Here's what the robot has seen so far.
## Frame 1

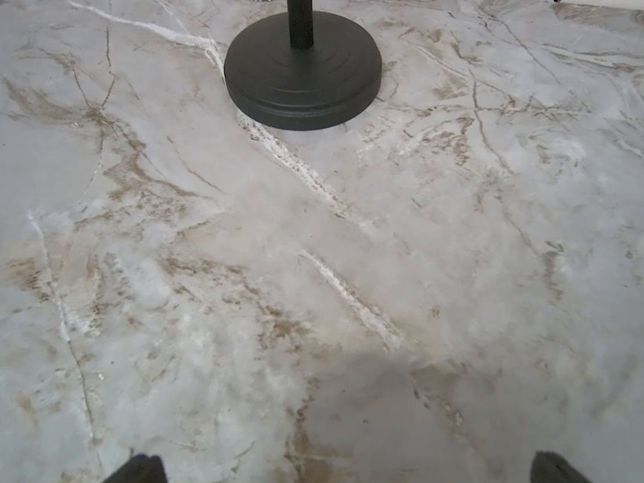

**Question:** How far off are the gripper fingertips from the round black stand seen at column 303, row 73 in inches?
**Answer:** The round black stand seen at column 303, row 73 sits 9.0 inches from the gripper's fingertips.

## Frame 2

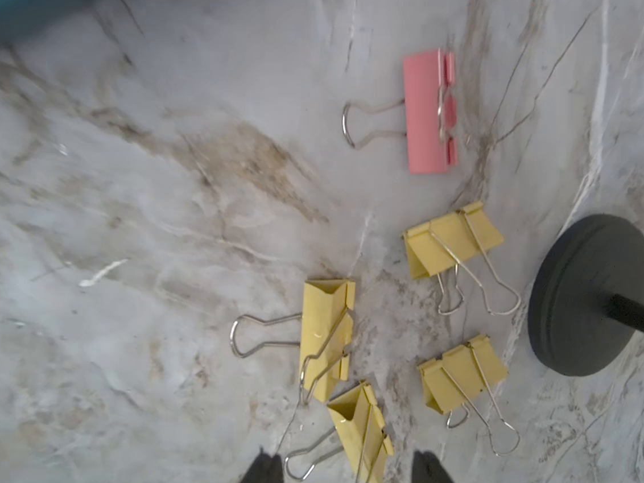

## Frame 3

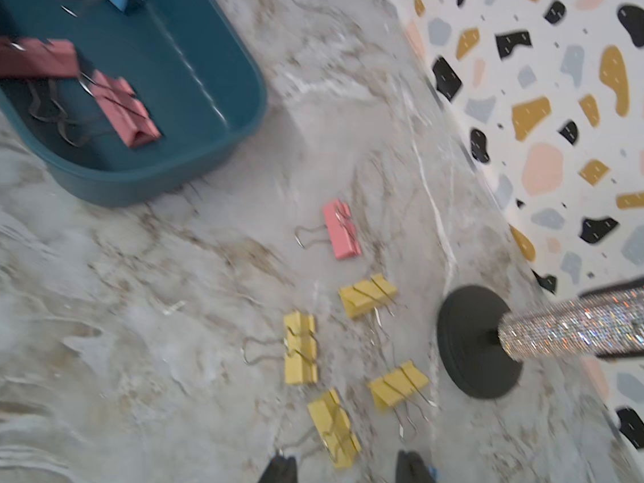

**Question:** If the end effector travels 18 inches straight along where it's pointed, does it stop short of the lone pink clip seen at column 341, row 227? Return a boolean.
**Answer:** false

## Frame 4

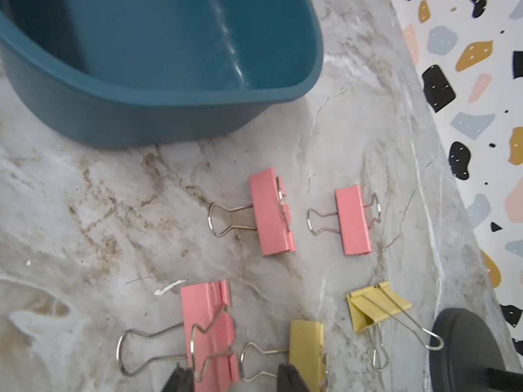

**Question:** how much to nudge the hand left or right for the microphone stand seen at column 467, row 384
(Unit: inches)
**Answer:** Relative to the jaws, the side-to-side position of the microphone stand seen at column 467, row 384 is 7.7 inches to the right.

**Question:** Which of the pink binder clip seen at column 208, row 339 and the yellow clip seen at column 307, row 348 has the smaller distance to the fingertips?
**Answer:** Of the pink binder clip seen at column 208, row 339 and the yellow clip seen at column 307, row 348, the manipulator's fingertips sit nearer to the pink binder clip.

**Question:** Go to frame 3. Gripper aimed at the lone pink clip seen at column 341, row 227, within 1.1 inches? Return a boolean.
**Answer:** false

